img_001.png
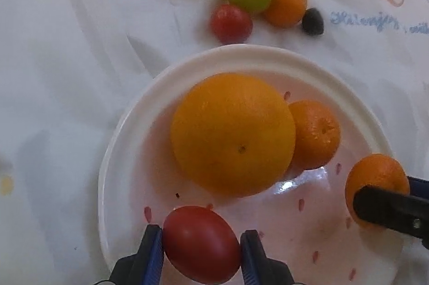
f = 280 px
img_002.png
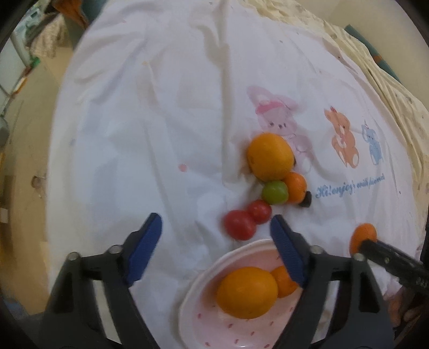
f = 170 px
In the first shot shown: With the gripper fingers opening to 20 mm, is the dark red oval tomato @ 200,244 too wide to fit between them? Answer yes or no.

yes

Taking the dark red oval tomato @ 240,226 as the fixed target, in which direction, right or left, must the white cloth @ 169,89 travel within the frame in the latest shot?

right

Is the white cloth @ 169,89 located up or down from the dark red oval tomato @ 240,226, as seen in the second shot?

up

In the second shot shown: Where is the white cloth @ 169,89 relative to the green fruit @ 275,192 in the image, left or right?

left

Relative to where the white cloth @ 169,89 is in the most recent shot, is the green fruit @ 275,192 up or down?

down

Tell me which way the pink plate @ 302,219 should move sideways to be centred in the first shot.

left

